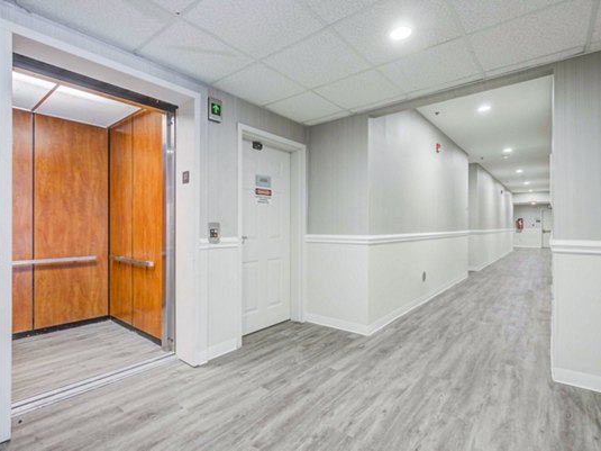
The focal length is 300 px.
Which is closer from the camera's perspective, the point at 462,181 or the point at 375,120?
the point at 375,120

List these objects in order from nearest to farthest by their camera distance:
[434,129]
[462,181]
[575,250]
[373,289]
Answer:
[575,250]
[373,289]
[434,129]
[462,181]

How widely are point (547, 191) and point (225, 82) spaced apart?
58.6 feet

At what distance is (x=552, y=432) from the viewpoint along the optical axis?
6.33 ft

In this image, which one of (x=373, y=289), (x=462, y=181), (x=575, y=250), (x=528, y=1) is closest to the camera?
(x=528, y=1)

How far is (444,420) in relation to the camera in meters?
2.05

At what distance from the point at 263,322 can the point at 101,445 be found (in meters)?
2.16

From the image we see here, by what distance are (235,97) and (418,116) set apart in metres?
3.11

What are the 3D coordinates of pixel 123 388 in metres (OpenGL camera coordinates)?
(-1.44, -1.32, -2.43)

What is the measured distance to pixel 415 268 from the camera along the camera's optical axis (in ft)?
15.6

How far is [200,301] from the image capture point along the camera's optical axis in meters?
2.86

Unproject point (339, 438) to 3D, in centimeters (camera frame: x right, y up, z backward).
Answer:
(24, -131, -187)

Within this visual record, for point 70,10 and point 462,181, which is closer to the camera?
point 70,10

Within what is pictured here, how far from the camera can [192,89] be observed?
9.28 ft

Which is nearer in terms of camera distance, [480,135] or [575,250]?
[575,250]

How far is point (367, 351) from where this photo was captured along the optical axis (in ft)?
10.4

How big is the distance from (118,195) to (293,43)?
3.15 m

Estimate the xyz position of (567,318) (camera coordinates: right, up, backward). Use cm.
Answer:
(222, -77, -252)

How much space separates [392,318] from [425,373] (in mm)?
1483

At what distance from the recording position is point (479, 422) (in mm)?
2028

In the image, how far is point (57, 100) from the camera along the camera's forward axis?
3372mm

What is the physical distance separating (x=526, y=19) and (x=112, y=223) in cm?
484

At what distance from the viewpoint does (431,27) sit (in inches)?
82.1
